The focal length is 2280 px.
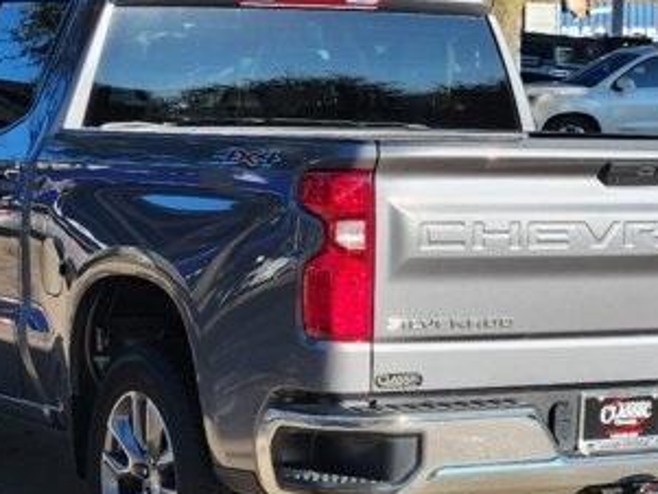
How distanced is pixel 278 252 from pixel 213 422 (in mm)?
551

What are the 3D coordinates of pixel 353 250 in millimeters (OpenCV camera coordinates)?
(62, 9, 5908)

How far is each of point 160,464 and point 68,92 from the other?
1.40 meters

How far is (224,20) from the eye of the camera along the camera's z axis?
302 inches

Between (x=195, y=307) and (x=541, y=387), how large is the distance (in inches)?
39.1

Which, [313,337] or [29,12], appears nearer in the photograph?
[313,337]

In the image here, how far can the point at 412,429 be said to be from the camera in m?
5.91

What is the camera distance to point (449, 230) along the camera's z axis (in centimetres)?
598

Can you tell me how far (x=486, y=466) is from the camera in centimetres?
606

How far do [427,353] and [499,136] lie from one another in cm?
186

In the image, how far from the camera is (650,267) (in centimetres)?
634

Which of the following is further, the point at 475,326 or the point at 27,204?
the point at 27,204

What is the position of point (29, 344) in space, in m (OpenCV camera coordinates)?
(-0.97, 0.31, 7.39)

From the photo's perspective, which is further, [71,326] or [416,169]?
[71,326]

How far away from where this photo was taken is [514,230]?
6.08 m

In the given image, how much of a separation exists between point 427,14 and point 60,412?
77.3 inches

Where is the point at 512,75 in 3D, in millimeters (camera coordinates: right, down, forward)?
(664, -620, 8267)

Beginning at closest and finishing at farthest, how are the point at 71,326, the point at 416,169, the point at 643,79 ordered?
1. the point at 416,169
2. the point at 71,326
3. the point at 643,79

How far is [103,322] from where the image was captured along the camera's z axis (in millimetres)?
7156

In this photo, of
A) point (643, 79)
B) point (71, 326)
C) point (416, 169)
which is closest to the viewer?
point (416, 169)

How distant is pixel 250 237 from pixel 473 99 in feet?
7.11

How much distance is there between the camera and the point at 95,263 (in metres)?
6.89

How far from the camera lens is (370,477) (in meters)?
5.95
